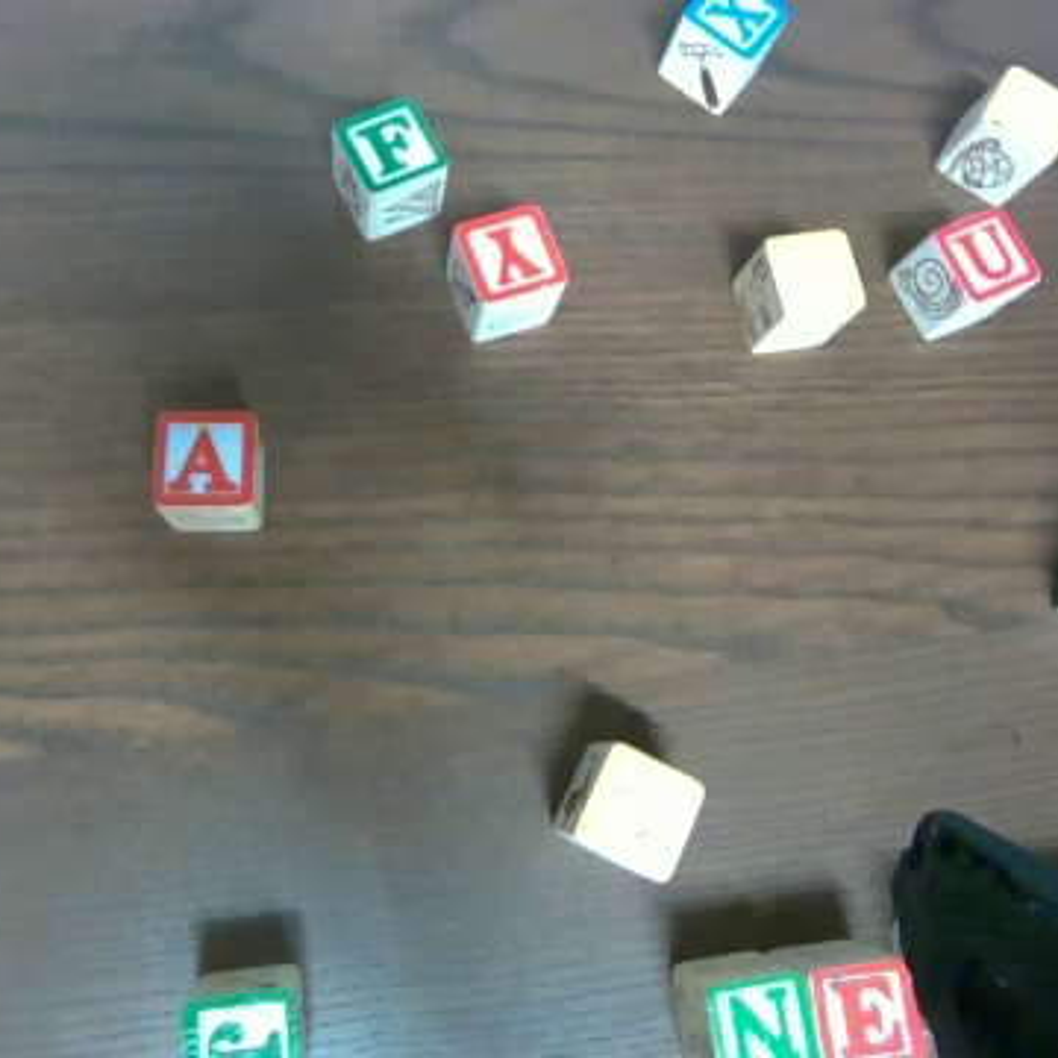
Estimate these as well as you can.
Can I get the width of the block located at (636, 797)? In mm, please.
36 mm.
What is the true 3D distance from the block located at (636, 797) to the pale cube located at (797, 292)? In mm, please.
173 mm.
